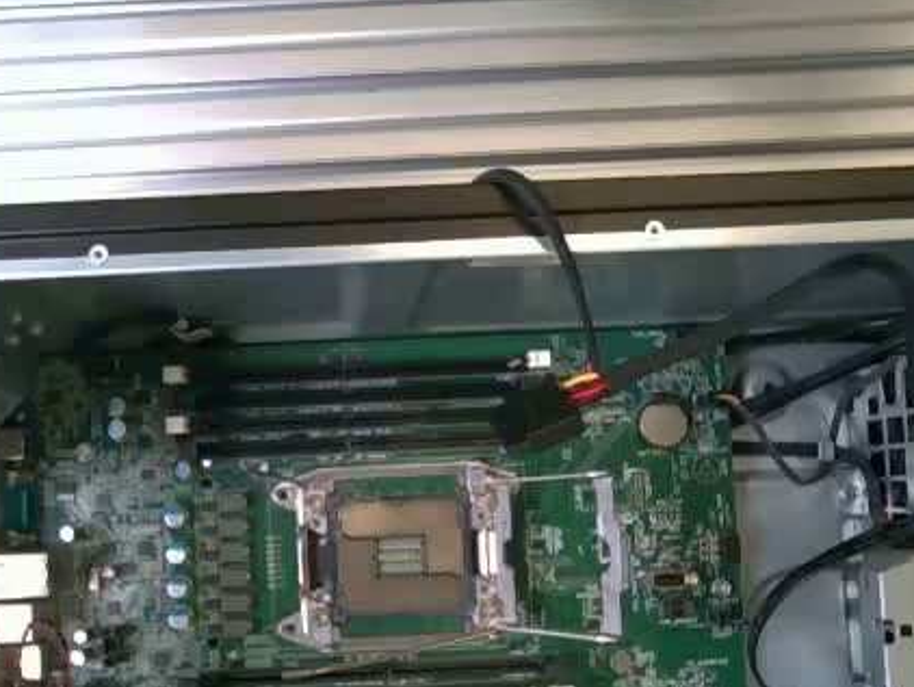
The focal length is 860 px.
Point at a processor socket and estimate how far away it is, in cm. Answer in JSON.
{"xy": [406, 568], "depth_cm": 36.1}
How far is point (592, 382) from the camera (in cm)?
23.3
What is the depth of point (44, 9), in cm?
38.5
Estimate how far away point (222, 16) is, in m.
0.385
